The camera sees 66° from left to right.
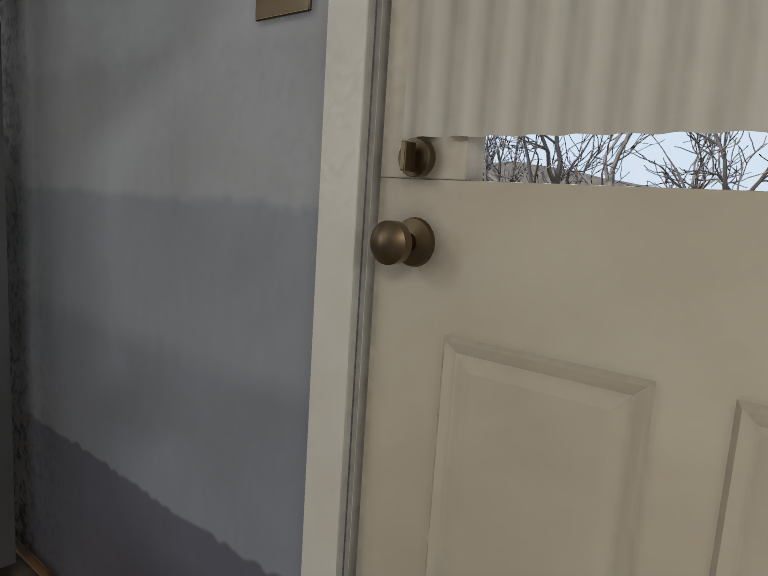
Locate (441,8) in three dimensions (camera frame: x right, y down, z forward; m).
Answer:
(0.068, -0.329, 0.697)

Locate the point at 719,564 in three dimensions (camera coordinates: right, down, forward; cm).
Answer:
(31.8, 26.2, 56.1)

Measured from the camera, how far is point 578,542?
64.6 cm

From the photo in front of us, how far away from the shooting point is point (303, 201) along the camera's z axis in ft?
2.82

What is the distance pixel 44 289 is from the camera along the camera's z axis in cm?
142.2

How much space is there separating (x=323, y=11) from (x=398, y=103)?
181 millimetres

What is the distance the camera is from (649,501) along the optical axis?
60.1 centimetres

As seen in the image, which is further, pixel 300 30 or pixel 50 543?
pixel 50 543

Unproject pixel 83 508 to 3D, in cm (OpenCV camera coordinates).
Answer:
(-70.2, 51.5, 138.1)

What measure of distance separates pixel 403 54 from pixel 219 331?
54.4 centimetres

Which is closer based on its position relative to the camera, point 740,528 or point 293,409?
point 740,528

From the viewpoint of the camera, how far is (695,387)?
56.7cm

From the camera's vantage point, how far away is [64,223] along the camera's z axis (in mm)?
1331

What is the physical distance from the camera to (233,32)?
0.93 meters

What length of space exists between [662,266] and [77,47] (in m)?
1.22

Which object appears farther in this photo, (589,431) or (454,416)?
(454,416)

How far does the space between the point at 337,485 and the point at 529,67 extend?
59.7 cm

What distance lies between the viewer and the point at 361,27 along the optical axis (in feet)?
2.46

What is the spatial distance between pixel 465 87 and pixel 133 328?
2.743ft

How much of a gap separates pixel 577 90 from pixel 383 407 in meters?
0.46

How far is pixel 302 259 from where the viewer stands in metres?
0.87

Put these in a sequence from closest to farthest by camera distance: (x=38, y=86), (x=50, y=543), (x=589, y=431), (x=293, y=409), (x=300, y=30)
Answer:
(x=589, y=431) < (x=300, y=30) < (x=293, y=409) < (x=38, y=86) < (x=50, y=543)

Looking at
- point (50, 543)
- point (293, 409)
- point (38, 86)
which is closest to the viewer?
point (293, 409)
